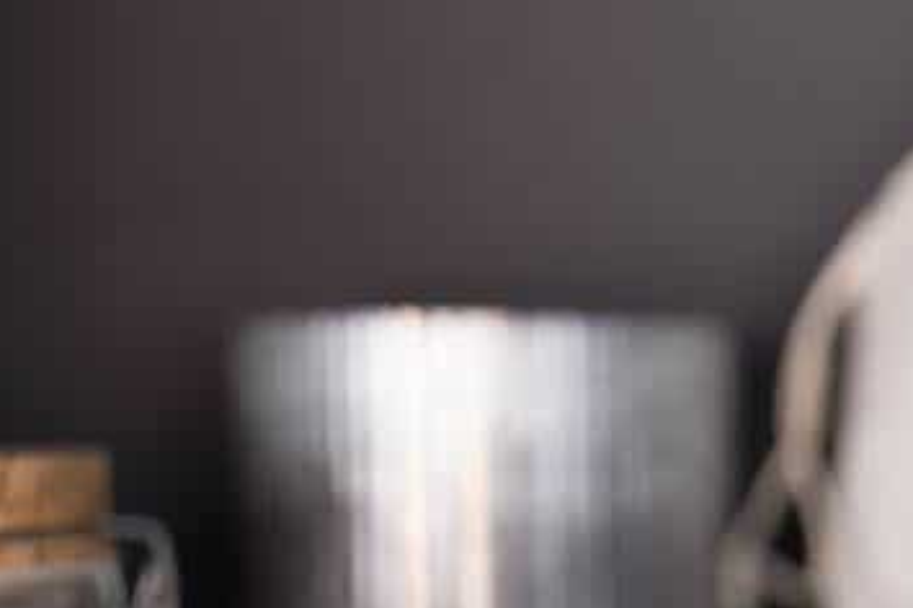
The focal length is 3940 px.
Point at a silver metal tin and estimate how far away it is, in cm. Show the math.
Pixel: (481, 521)
Opposite edges: (246, 550), (728, 495)
Apparent span = √((728 - 246)² + (550 - 495)²) = 485 px
True span ≈ 10.0 cm
Depth = focal length · true span / apparent span = 3940 · 10.0 / 485 = 81.2 cm
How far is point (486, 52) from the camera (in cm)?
90.1
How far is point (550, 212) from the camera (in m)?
0.90
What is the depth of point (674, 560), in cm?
83.7
